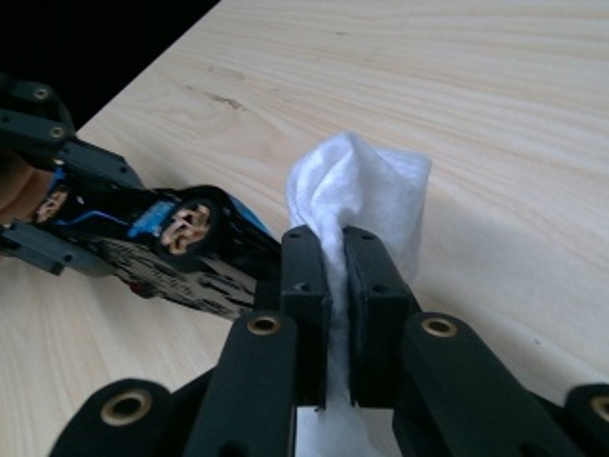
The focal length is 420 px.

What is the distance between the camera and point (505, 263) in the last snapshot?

14.0cm.

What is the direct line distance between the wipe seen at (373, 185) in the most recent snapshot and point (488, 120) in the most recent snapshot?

10.2cm.

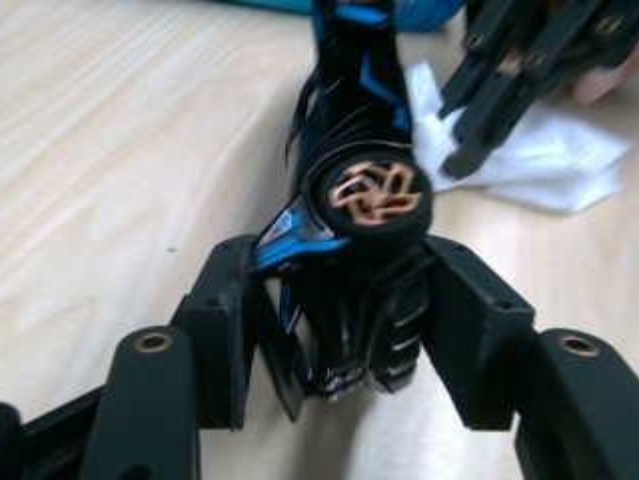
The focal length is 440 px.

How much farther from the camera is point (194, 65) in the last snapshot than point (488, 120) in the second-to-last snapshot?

2.8cm.

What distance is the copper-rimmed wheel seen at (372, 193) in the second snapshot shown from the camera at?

9.0cm.

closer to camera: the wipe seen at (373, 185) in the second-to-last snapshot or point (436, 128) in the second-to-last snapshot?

The wipe seen at (373, 185) in the second-to-last snapshot.

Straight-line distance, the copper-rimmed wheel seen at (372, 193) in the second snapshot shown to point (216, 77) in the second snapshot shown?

14.6cm.

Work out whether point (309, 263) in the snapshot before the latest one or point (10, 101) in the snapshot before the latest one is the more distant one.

Point (10, 101) in the snapshot before the latest one.

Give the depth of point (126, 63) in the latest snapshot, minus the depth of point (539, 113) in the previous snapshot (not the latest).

3.1cm.

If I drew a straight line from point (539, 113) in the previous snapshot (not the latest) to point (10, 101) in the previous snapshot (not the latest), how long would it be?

22.9cm.

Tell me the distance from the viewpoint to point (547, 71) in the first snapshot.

18.1cm.

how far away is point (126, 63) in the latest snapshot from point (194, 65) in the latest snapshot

3.1cm.

